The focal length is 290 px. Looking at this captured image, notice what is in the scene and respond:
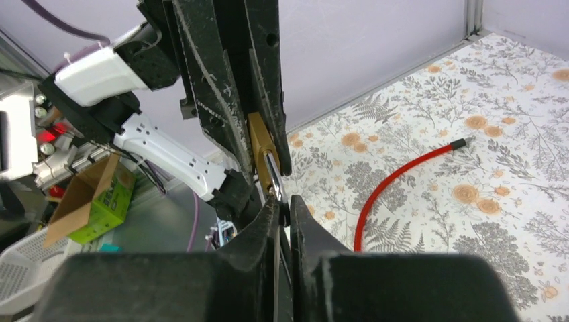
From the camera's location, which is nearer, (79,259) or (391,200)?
(79,259)

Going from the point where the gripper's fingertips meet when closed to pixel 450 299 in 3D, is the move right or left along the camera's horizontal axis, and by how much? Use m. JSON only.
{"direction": "right", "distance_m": 0.018}

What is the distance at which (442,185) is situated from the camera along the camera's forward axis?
54.2cm

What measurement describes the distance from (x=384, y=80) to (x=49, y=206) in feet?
7.665

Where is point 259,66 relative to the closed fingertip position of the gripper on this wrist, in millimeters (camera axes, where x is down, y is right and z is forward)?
(-75, -15, 19)

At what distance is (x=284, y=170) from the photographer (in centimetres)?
16.1

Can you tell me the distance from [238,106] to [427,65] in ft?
2.547

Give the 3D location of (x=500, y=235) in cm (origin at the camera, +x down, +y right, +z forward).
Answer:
(11.2, 33.5, 45.1)

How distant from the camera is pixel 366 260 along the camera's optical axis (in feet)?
0.111

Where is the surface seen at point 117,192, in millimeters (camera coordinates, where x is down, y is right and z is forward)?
(85, -505, 859)

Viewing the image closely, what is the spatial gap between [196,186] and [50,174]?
102.4 centimetres

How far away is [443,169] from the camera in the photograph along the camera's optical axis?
56.2 cm

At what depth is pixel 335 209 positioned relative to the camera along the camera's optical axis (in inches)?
23.56

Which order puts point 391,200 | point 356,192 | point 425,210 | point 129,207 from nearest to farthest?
point 425,210, point 391,200, point 356,192, point 129,207

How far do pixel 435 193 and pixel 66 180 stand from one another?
1458 millimetres

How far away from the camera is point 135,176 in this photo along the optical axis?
3.195 feet

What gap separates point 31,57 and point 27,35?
0.143 ft

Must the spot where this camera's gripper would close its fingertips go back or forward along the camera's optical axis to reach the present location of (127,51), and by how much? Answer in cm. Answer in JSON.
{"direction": "forward", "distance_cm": 15.0}

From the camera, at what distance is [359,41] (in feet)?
2.557

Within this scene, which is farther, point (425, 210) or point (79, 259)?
point (425, 210)

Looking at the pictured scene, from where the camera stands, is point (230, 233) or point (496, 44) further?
point (496, 44)

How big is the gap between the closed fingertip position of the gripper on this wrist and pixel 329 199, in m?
0.484

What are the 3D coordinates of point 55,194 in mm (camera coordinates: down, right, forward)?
(208, -1610, 1992)

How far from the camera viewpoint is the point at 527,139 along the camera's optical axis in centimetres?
53.4

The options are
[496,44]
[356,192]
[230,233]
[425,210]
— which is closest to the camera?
[425,210]

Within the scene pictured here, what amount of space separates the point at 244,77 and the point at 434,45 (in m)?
0.851

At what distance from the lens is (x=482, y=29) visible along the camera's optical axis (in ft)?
2.658
